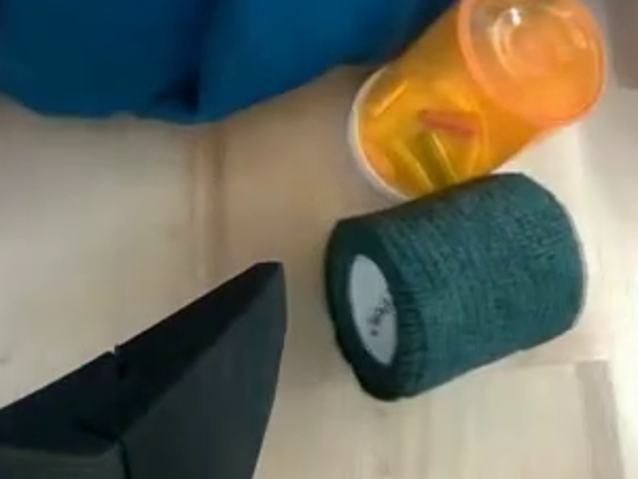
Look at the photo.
(1) Suppose the image were accidentally flipped left-to-right. On which side of centre would the orange vial at (x=484, y=77) then be, left or right?
[A] left
[B] right
Solution: [A] left
(2) Suppose a half-photo thumbnail must include the dark green tape roll at (x=452, y=310). Which half, left or right, should it show?
[A] left
[B] right
Solution: [B] right
